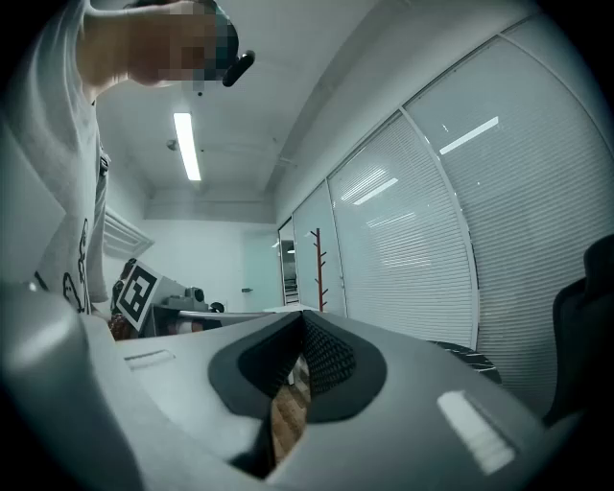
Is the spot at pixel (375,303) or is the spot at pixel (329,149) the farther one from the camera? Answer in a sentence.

The spot at pixel (329,149) is further away.

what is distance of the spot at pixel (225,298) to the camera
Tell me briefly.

Maybe 2.58 meters.

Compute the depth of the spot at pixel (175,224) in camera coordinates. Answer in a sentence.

It's 2.45 meters away.

